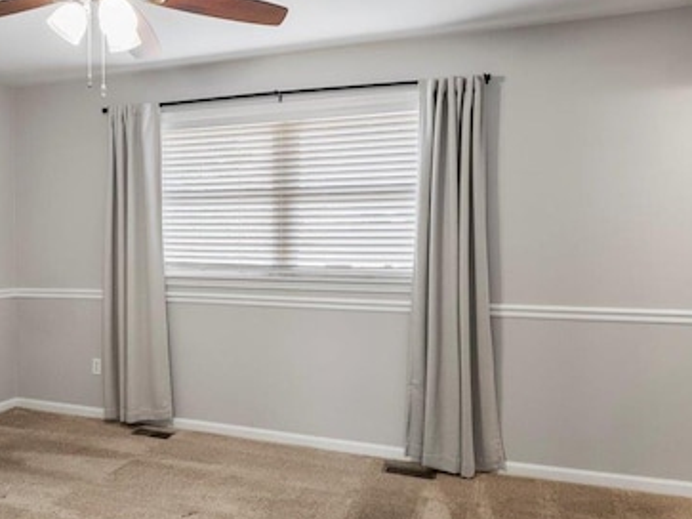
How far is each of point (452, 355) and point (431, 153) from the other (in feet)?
3.58

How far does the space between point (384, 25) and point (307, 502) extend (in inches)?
97.2

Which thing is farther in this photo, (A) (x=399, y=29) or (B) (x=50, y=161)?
(B) (x=50, y=161)

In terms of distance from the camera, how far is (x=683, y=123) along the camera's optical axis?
10.3 feet

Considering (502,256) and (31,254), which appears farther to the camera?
(31,254)

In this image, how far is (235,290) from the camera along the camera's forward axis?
3682 mm

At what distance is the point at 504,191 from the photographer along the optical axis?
3.31 m

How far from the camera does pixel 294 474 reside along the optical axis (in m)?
3.16

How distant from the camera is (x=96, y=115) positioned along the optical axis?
384cm

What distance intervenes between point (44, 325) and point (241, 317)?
1.56 metres

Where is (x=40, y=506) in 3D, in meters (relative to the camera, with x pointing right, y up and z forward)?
(-1.43, -1.16, 2.58)

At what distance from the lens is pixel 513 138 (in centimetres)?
330

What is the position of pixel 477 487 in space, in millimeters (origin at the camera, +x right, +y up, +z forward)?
(642, -1155, 3133)

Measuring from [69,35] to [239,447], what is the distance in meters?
2.51

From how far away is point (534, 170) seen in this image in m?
3.28

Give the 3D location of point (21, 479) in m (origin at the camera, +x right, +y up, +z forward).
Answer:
(-1.69, -1.15, 2.83)

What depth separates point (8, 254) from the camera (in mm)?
3971

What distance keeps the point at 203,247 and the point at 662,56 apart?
8.89ft

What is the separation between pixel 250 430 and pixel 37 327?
5.88ft

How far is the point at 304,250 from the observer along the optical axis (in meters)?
3.60
